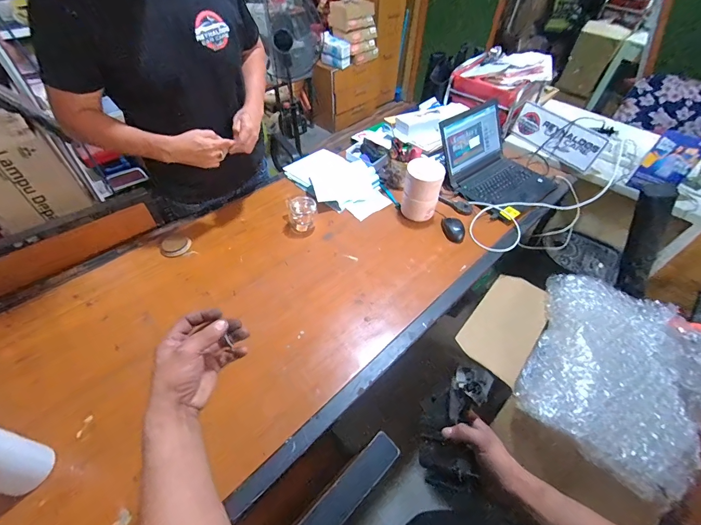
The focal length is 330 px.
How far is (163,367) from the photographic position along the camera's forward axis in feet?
1.31

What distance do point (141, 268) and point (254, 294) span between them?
340 mm

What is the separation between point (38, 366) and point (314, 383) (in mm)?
609

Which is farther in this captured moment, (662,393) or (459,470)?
(662,393)

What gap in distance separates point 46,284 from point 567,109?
2506mm

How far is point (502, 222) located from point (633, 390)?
57.4cm

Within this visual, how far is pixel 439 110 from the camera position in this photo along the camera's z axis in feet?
4.67

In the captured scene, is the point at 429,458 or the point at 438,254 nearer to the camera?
the point at 429,458

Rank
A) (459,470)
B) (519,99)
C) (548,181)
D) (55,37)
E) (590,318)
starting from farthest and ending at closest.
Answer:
(519,99), (548,181), (590,318), (55,37), (459,470)

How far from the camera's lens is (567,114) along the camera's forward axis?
1.89 m

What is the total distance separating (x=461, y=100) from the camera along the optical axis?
5.017 ft

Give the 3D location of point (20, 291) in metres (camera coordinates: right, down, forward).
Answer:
(-0.860, 0.074, 0.885)

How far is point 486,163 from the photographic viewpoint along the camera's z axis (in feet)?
4.20

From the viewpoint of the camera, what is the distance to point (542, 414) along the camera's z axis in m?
0.79

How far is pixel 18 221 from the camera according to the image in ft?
5.41

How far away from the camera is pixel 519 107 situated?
4.738ft

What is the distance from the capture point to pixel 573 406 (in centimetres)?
76.8

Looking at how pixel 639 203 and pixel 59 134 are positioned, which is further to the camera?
pixel 59 134

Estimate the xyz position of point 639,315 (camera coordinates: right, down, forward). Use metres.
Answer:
(0.863, 0.157, 0.970)

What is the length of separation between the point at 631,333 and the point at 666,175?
0.75m

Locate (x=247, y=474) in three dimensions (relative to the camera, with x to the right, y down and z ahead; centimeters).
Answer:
(-19.3, 39.8, 63.5)

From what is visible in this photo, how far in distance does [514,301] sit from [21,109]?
7.513 feet

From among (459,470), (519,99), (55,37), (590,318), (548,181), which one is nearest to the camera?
(459,470)
